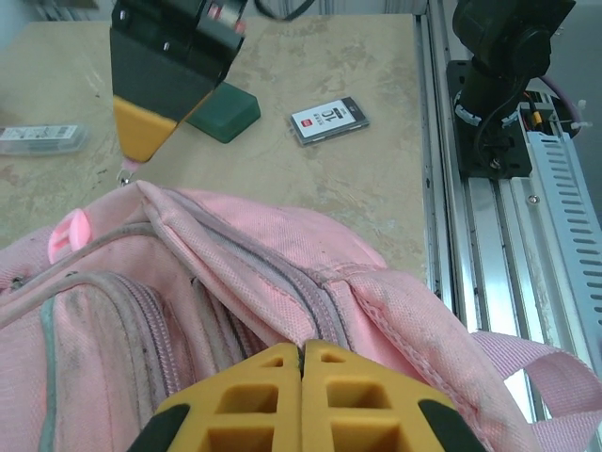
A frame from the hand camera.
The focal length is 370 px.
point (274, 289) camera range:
11.3 cm
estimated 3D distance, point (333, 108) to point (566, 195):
26.7 cm
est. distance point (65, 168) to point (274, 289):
45.7 cm
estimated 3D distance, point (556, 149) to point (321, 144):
25.6 cm
